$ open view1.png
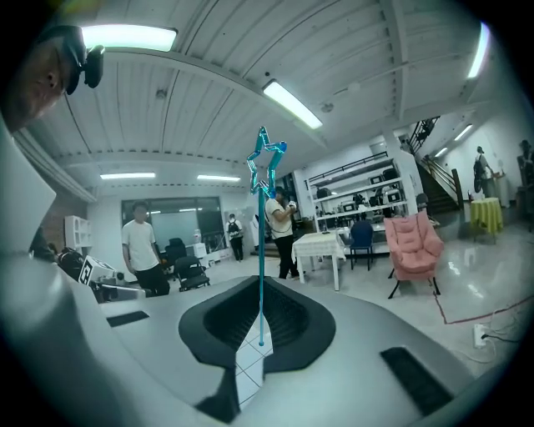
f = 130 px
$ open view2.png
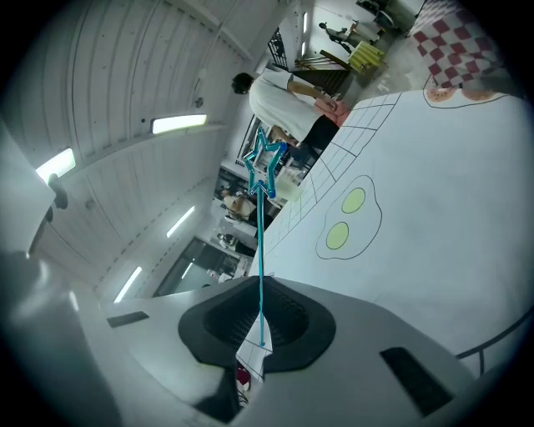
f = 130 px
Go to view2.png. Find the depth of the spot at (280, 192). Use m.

0.45 m

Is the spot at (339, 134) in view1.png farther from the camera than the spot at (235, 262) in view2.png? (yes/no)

no

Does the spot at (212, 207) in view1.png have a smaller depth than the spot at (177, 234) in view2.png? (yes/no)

no

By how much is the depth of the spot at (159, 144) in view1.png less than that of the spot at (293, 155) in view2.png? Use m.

0.89 m

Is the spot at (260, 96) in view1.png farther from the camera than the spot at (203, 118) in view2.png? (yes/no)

no

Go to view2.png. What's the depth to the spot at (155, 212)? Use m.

2.39 m

